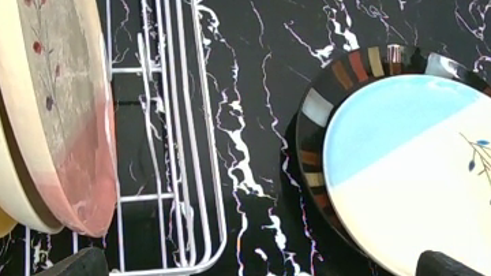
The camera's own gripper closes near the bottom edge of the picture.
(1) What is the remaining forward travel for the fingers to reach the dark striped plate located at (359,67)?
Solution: about 31.3 centimeters
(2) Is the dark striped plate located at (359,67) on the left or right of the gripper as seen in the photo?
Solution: right
